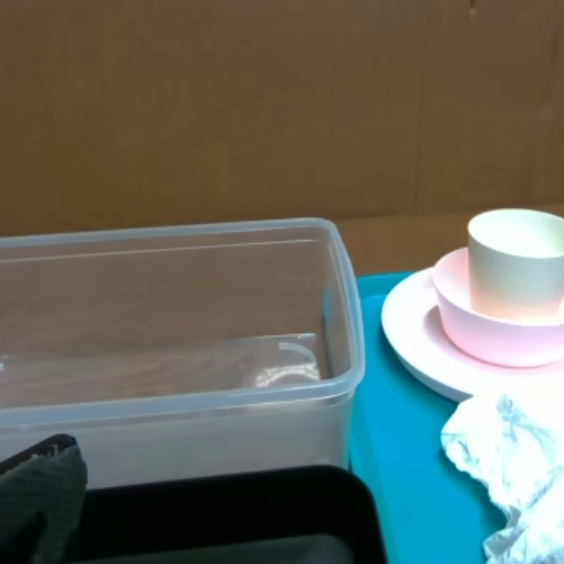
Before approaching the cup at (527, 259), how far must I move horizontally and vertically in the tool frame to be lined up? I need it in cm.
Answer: To line the gripper up with the cup at (527, 259) in its own frame, it should move 12.5 centimeters to the right and 5.6 centimeters down.
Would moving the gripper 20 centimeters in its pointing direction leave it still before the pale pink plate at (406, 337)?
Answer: yes
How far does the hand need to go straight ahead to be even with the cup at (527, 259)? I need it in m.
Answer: Approx. 0.227 meters.
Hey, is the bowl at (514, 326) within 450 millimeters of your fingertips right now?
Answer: yes
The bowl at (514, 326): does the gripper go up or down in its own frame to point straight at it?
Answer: For pointing at the bowl at (514, 326), the required vertical shift in the gripper's frame is down.
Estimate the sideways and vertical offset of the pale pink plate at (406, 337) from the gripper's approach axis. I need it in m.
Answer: It's 0.056 meters to the right and 0.128 meters down in the gripper's frame.
